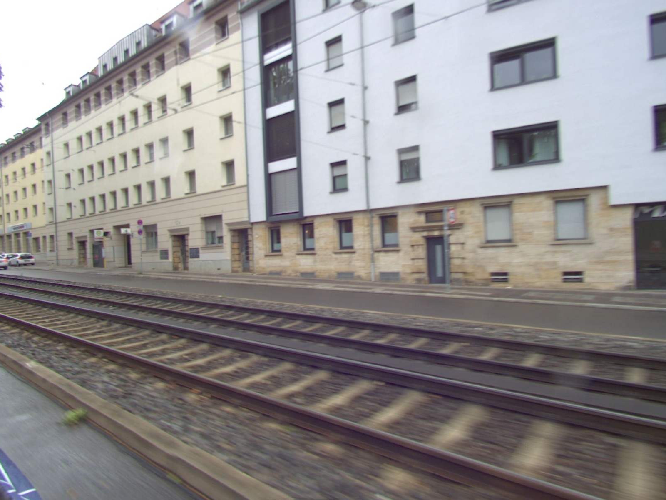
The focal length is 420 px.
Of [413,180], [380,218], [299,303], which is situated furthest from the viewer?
[380,218]

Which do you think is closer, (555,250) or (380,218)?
(555,250)

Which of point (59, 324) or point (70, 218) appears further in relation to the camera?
point (70, 218)

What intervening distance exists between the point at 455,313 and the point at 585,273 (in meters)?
7.69

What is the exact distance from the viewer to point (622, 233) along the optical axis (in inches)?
593

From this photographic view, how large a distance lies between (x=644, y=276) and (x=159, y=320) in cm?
1797

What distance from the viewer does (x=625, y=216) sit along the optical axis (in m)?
15.0

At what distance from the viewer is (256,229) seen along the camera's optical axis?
82.2 feet

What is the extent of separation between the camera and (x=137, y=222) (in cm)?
3320

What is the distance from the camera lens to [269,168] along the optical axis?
23.9 metres

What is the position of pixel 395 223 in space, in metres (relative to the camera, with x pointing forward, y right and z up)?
(21.72, 3.24, 1.32)

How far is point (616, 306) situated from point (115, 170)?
3635 centimetres

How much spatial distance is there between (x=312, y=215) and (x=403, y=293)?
790 cm

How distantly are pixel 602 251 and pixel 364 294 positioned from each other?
8831 mm

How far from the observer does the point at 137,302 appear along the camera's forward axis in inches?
586

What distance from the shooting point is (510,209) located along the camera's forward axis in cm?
1698

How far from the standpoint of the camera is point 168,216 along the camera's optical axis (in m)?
30.5

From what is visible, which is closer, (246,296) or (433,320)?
(433,320)

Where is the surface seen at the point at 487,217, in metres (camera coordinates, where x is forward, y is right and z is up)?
(17.39, 6.41, 1.30)

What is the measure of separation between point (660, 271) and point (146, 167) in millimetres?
32599

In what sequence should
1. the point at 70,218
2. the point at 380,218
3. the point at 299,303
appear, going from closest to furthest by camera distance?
the point at 299,303 < the point at 380,218 < the point at 70,218

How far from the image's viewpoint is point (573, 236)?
16.0 meters

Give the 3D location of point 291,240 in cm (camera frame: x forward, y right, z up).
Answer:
(2331, -229, 52)
